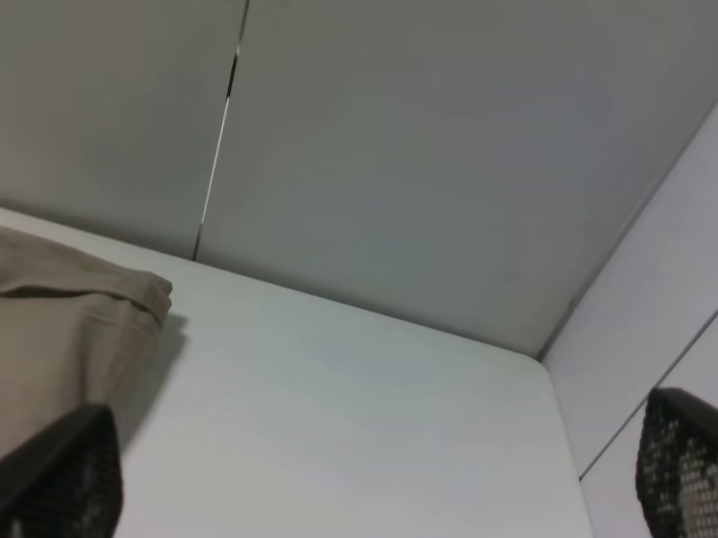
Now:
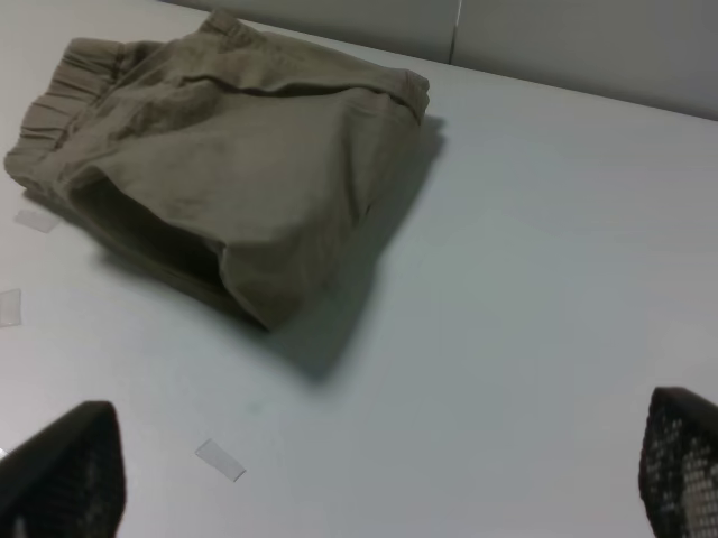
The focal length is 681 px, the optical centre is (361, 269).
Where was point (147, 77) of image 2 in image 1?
out of view
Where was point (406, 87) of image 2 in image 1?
[149, 294]
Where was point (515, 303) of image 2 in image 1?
[248, 511]
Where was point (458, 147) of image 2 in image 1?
[199, 346]
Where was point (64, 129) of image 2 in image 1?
out of view
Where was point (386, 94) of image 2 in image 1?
[127, 301]
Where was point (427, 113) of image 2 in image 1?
[171, 313]
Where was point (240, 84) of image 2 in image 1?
out of view
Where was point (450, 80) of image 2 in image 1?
[193, 276]
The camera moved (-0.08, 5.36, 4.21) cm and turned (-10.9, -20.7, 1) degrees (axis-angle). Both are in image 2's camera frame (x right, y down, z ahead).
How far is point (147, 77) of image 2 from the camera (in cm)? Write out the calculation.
In image 1: out of view, so can't triangulate
Depth by eye ≈ 53.6 cm
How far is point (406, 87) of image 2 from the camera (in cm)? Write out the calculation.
In image 1: (149, 294)
Lens distortion: small
Without the rotation = (149, 294) rotated by (10.9, 20.7, -1) degrees = (401, 165)
Shift in y = 165 − 87 = 78 px
Pixels from centre = 165 − 269 = -104 px
Depth = (focal length × move down − pixels from centre × move ahead) / shift = (681 × 5.36 − (-104) × 4.21) / 78 = (3650.16 − (-437.84)) / 78 = 4088 / 78 = 52.4 cm
